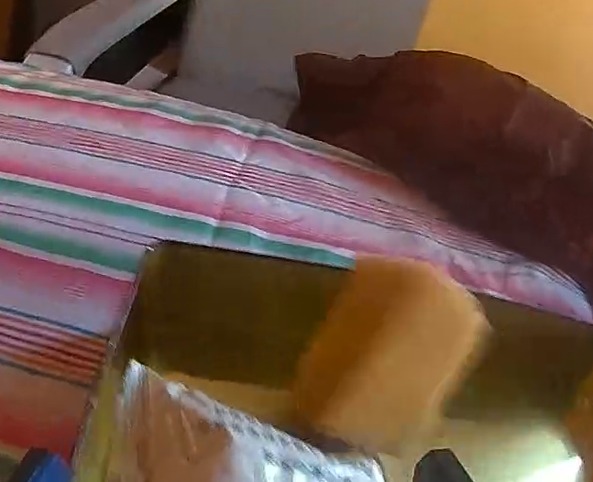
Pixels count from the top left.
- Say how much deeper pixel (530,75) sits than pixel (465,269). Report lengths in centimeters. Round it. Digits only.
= 47
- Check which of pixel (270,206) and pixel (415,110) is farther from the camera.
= pixel (415,110)
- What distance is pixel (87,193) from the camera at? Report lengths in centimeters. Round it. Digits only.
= 33
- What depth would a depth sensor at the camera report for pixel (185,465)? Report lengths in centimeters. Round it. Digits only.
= 15
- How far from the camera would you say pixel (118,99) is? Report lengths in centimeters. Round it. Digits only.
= 43
